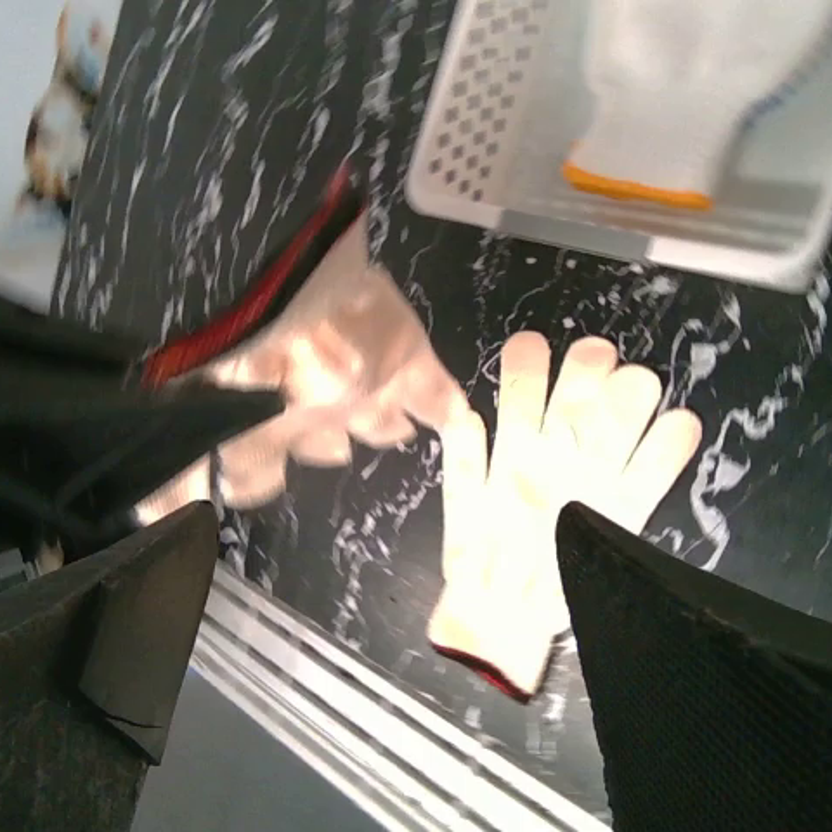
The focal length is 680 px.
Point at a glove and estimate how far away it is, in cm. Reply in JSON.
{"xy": [498, 616], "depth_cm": 40.9}
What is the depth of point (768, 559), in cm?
34.0
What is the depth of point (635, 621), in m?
0.10
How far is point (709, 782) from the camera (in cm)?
7.7
